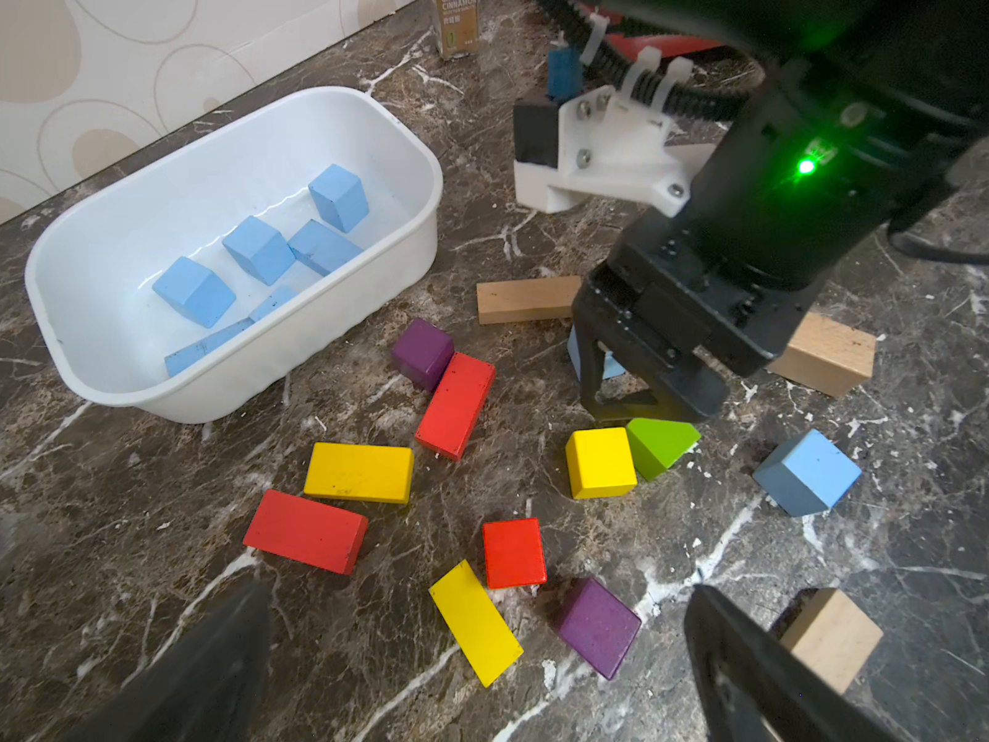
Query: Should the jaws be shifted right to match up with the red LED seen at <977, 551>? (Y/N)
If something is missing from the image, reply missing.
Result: missing
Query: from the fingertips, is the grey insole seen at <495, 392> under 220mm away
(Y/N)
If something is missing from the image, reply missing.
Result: missing
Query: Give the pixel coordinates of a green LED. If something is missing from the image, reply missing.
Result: <806, 166>
